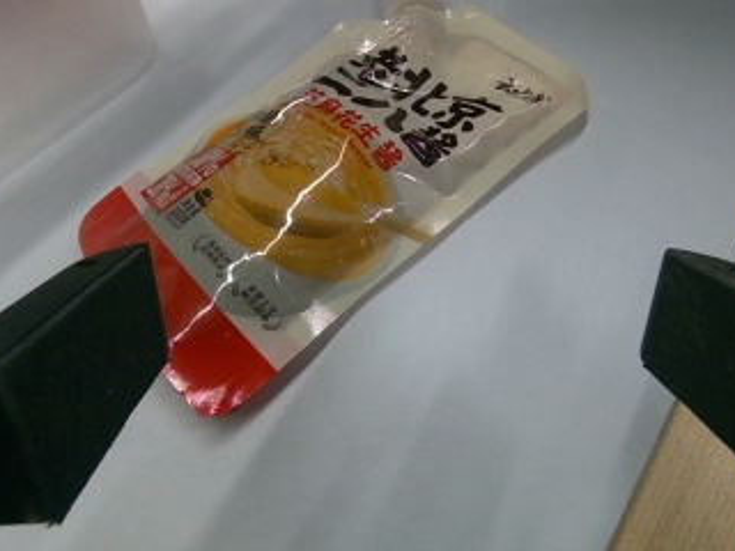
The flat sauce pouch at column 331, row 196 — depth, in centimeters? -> 14.8 centimeters
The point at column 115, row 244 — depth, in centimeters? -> 15.4 centimeters
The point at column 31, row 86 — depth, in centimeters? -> 17.4 centimeters
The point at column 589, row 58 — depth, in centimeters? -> 19.3 centimeters
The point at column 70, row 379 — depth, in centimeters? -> 6.1 centimeters
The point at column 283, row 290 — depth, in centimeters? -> 13.8 centimeters
